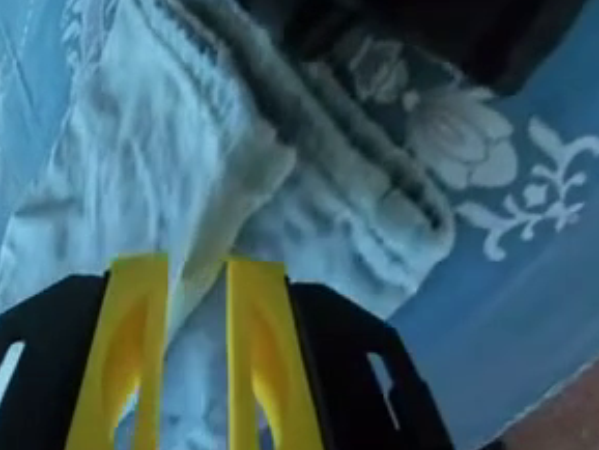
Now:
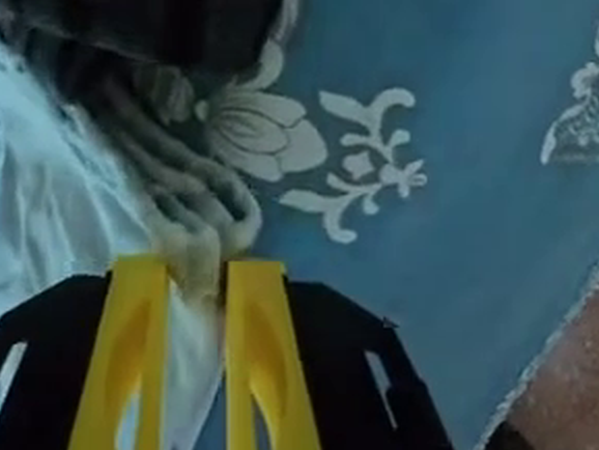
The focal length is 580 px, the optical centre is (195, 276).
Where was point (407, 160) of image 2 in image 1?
[573, 200]
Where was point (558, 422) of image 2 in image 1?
[536, 431]
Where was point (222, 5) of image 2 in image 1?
[533, 36]
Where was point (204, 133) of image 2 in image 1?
[405, 123]
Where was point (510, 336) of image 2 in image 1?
[558, 359]
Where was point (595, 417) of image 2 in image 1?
[573, 436]
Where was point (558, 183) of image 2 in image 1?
out of view
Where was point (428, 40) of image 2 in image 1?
out of view
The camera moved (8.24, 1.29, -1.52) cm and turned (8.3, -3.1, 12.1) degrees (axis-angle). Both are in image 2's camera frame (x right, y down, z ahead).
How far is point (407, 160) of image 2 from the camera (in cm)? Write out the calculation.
In image 1: (573, 200)
Lens distortion: too large to triangulate
Depth by eye ≈ 23.6 cm
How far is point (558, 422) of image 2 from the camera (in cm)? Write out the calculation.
In image 1: (536, 431)
Lens distortion: too large to triangulate
Depth by eye ≈ 71.3 cm
